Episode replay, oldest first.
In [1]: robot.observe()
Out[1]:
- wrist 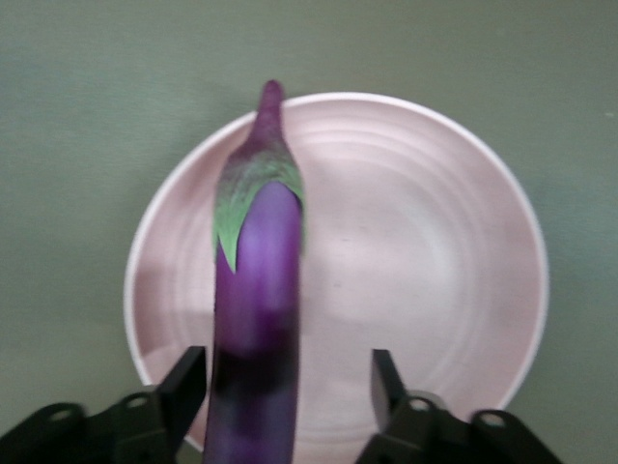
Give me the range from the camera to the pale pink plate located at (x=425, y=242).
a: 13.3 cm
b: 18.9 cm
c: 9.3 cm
b
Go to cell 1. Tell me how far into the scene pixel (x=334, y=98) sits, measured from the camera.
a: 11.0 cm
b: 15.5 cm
b
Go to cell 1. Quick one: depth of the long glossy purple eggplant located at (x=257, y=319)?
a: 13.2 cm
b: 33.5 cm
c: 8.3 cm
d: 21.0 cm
a
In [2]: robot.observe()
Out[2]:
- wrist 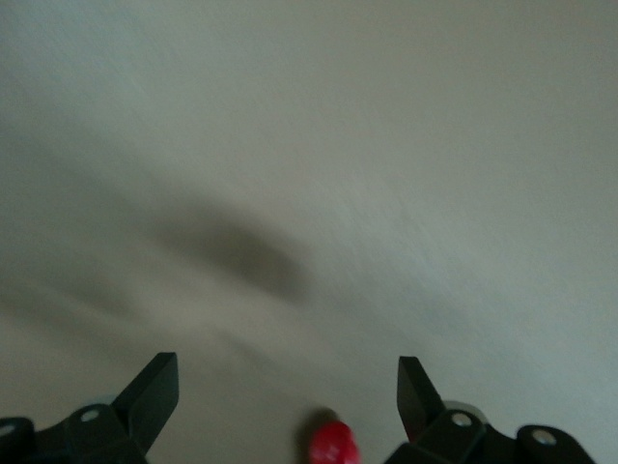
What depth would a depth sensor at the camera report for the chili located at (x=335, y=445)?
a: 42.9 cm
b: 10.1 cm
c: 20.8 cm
c
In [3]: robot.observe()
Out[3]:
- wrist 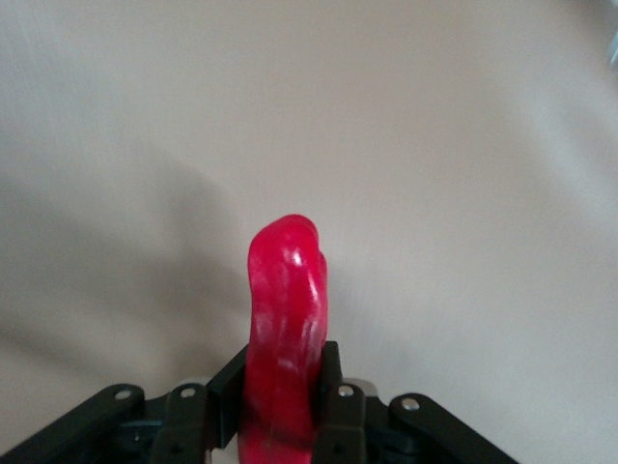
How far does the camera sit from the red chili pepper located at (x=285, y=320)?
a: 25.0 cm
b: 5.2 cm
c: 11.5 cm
c
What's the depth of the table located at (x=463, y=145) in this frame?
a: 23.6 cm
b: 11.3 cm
a
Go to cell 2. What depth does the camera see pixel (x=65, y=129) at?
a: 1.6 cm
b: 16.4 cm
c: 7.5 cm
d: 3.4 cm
b
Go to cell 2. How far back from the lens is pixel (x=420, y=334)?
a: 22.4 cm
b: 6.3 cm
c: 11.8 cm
a
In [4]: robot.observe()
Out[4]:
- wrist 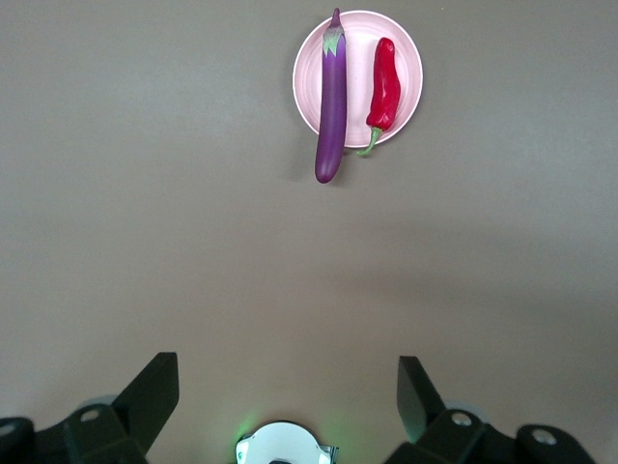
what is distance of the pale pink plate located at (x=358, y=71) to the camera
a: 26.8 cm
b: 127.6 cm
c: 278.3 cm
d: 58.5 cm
d
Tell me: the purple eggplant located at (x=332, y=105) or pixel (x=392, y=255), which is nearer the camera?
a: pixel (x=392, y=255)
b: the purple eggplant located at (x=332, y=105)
b
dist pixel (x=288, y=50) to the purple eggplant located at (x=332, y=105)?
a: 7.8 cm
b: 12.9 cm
b
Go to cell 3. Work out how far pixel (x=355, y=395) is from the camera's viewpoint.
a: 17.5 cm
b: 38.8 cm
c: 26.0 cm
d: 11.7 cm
d
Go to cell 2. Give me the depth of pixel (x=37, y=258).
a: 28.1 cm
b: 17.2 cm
b
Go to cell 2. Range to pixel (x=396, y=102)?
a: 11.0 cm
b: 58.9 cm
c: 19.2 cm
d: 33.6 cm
c
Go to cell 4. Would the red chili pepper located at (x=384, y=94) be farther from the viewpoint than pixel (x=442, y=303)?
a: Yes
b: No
b
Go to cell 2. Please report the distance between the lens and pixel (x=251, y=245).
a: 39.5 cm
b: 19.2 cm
b
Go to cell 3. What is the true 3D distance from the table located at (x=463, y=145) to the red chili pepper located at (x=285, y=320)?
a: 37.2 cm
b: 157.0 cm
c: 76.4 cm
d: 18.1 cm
d
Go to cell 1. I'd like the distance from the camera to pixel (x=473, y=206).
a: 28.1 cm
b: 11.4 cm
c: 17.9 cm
c
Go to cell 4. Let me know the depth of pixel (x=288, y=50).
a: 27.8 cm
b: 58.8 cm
b
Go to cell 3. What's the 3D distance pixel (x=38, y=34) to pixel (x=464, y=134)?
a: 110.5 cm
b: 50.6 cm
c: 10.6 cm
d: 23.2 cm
d
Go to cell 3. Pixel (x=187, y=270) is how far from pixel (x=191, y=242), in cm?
1.5 cm.
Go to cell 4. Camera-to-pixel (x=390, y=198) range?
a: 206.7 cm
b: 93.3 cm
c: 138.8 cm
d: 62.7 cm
d
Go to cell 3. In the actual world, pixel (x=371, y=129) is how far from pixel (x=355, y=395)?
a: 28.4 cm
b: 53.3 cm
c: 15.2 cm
c
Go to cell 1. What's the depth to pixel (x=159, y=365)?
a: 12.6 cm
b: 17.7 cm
b
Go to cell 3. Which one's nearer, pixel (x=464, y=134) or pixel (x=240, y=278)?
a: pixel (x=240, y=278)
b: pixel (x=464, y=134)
a
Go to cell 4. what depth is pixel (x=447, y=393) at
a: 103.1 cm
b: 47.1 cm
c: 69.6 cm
c
